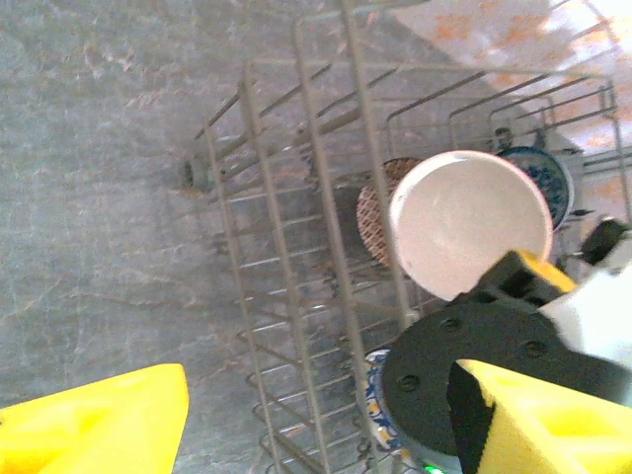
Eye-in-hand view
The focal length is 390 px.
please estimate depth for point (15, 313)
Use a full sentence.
The depth at point (15, 313) is 11.2 inches.

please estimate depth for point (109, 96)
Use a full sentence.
The depth at point (109, 96) is 12.9 inches.

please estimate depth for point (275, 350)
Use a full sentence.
The depth at point (275, 350) is 15.5 inches.

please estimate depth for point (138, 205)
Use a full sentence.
The depth at point (138, 205) is 13.2 inches.

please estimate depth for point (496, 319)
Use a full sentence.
The depth at point (496, 319) is 5.4 inches.

